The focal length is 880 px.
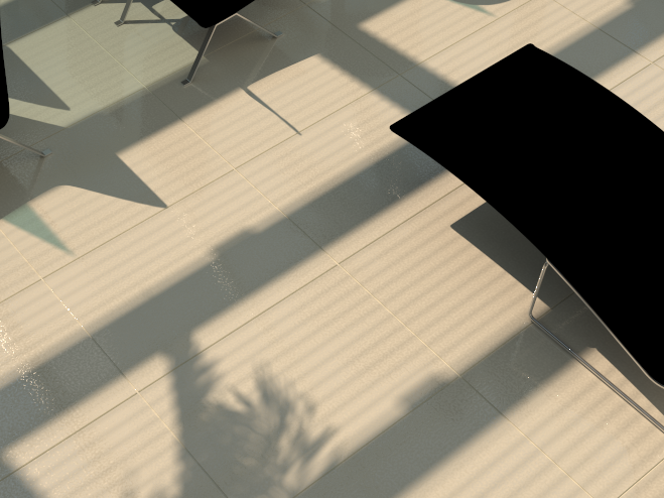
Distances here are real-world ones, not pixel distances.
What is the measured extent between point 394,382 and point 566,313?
0.88 metres

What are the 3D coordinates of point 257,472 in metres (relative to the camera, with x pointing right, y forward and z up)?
(-0.30, 3.48, -0.90)

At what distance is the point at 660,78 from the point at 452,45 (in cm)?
114

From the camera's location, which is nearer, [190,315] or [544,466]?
[544,466]

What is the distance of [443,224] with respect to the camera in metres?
4.40

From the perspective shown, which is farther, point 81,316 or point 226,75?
point 226,75

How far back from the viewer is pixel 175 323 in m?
3.98

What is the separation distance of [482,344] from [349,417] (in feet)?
2.33

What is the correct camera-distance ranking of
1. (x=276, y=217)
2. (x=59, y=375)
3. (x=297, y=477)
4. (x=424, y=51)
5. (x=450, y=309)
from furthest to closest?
(x=424, y=51), (x=276, y=217), (x=450, y=309), (x=59, y=375), (x=297, y=477)

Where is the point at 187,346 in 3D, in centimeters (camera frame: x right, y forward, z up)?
(-64, 390, -43)

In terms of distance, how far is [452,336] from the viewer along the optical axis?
3952 mm

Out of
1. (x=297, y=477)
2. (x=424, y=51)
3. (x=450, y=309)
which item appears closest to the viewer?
(x=297, y=477)

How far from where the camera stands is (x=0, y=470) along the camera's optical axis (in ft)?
11.4

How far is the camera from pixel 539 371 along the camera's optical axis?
12.6ft

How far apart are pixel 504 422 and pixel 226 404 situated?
118 cm

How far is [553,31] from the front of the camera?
17.7 feet

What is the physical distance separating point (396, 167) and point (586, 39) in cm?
150

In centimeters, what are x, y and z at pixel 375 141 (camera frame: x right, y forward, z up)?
(22, 478, 54)

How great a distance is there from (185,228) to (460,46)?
6.52 feet

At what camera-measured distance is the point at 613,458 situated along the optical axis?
11.6ft

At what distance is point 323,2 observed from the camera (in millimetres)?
5559

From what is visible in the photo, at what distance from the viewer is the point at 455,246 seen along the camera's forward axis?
430 centimetres

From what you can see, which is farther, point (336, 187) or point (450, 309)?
point (336, 187)
